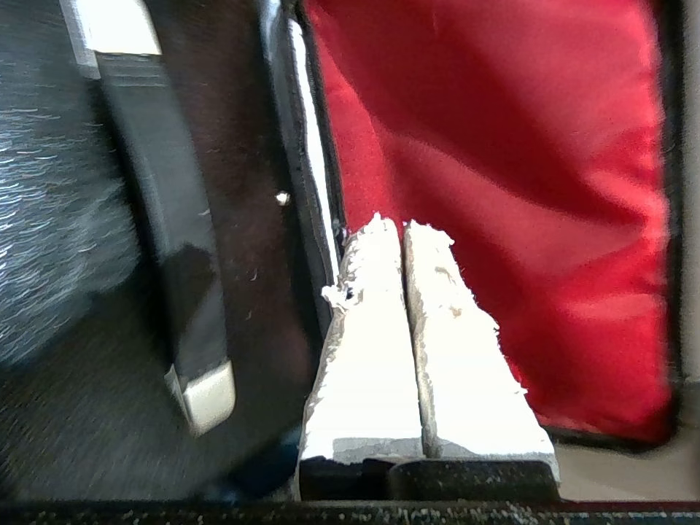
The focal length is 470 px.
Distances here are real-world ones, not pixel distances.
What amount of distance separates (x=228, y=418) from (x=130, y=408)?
0.050 m

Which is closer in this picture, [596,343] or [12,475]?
[12,475]

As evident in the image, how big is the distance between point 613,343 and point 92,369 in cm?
28.4

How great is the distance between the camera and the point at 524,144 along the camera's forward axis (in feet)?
0.807

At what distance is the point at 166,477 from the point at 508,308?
21.9 centimetres

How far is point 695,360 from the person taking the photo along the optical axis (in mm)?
296

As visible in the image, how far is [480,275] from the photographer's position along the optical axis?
11.85 inches

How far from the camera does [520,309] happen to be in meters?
0.300

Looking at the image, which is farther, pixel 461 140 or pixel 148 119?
pixel 461 140

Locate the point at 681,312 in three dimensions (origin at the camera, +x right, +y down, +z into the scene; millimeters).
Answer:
(198, 30, 273)

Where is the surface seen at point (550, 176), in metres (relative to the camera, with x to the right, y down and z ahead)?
(0.108, -0.047, 0.250)

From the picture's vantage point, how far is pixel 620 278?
0.265 meters

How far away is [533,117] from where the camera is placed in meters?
0.234

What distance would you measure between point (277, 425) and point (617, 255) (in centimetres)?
21.2

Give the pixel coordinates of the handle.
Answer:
[160, 182]

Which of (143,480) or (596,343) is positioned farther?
(596,343)

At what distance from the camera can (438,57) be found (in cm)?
24.2

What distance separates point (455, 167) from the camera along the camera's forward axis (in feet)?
0.916
